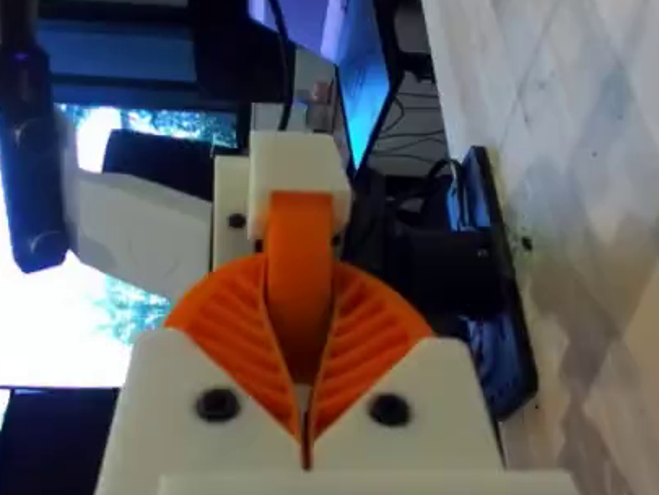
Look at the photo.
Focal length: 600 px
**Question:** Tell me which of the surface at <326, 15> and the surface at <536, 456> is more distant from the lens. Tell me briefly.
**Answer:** The surface at <326, 15> is further.

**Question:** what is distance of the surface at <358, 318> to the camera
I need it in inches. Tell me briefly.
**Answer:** 6.7 inches or so.

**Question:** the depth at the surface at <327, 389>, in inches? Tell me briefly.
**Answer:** Approximately 5.9 inches.

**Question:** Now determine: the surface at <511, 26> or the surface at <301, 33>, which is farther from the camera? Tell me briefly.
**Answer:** The surface at <301, 33> is farther.

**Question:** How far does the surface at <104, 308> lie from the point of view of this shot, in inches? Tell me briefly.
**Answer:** That's 100.8 inches.

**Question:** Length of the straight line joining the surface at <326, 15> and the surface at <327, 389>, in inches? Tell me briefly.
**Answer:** Just about 40.8 inches.

